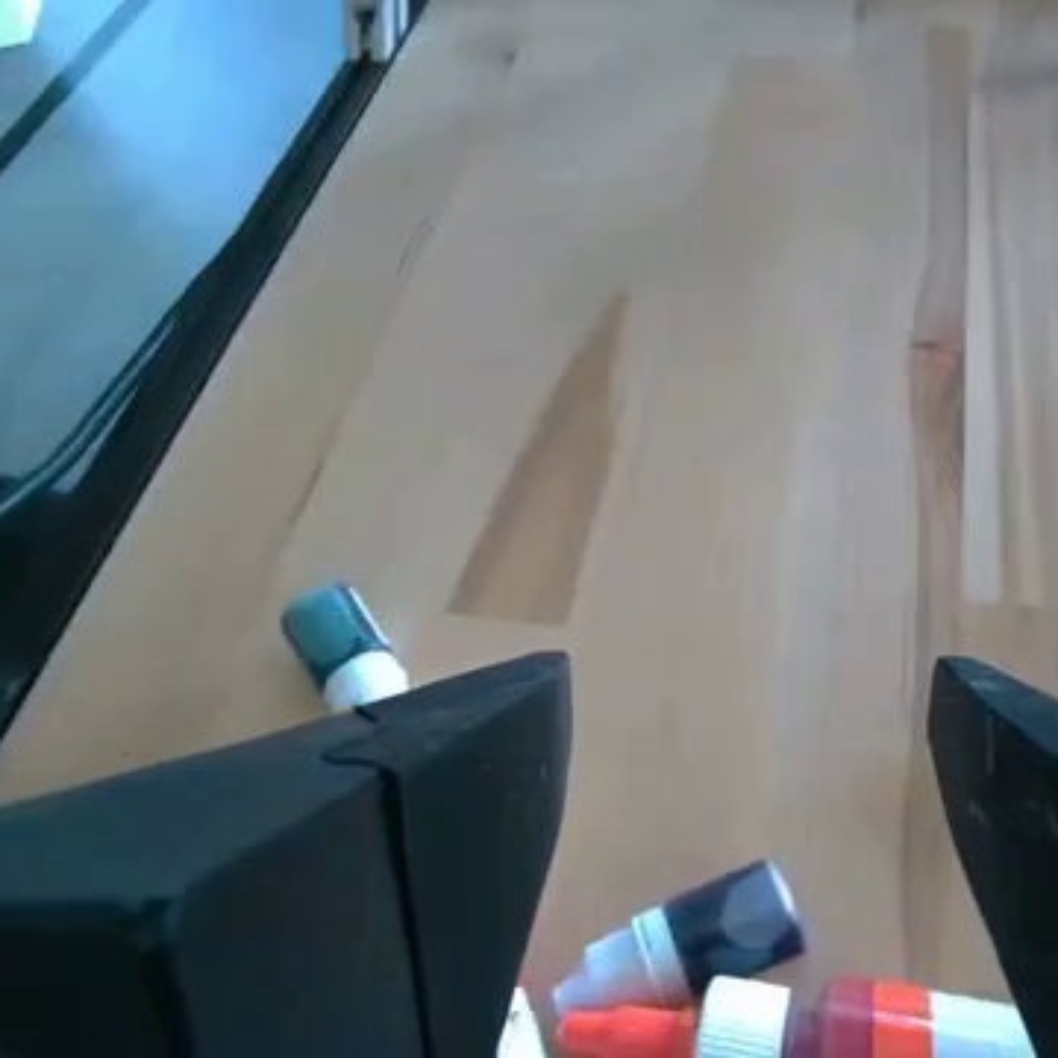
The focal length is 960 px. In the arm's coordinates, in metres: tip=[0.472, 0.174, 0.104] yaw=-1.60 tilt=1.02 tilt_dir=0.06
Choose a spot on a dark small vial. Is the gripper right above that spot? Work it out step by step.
Dark small vial: pixel (686, 933)
Spot straight below the gripper: (795, 910)
Gap right in the picture ≈ -0.020 m
Gap up in the picture ≈ -0.005 m
Picture right, in the arm's axes = (cos(yaw), sin(yaw)) = (cos(-1.60), sin(-1.60)) = (-0.029, -1.000)
Picture up, in the arm's axes = (-sin(yaw), cos(yaw)) = (1.000, -0.029)
Move = gap right · picture right + gap up · picture up = -0.020 · (-0.029, -1.000) + (-0.005) · (1.000, -0.029) = (-0.004, 0.020) m
Goal = tip + move = (0.472, 0.174) + (-0.004, 0.020) = (0.468, 0.194) m
Distance to move = √((-0.004)² + 0.020²) = 0.02040 m
Lined up (within 0.02 m)? 0.02040 ≥ 0.02, so no
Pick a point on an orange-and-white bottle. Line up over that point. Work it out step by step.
Orange-and-white bottle: pixel (818, 1018)
Spot straight below the gripper: (795, 910)
Gap right in the picture ≈ 0.003 m
Gap up in the picture ≈ -0.021 m
Picture right, in the arm's axes = (cos(yaw), sin(yaw)) = (cos(-1.60), sin(-1.60)) = (-0.029, -1.000)
Picture up, in the arm's axes = (-sin(yaw), cos(yaw)) = (1.000, -0.029)
Move = gap right · picture right + gap up · picture up = 0.003 · (-0.029, -1.000) + (-0.021) · (1.000, -0.029) = (-0.021, -0.002) m
Goal = tip + move = (0.472, 0.174) + (-0.021, -0.002) = (0.451, 0.172) m
Distance to move = √((-0.021)² + (-0.002)²) = 0.021 m
Lined up before the move (within 0.02 m)? 0.021 ≥ 0.02, so no
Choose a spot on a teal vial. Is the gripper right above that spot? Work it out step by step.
Teal vial: pixel (339, 645)
Spot straight below the gripper: (795, 910)
Gap right in the picture ≈ -0.099 m
Gap up in the picture ≈ 0.060 m
Picture right, in the arm's axes = (cos(yaw), sin(yaw)) = (cos(-1.60), sin(-1.60)) = (-0.029, -1.000)
Picture up, in the arm's axes = (-sin(yaw), cos(yaw)) = (1.000, -0.029)
Move = gap right · picture right + gap up · picture up = -0.099 · (-0.029, -1.000) + 0.060 · (1.000, -0.029) = (0.063, 0.097) m
Goal = tip + move = (0.472, 0.174) + (0.063, 0.097) = (0.535, 0.271) m
Distance to move = √(0.063² + 0.097²) = 0.116 m
Lined up (within 0.02 m)? 0.116 ≥ 0.02, so no
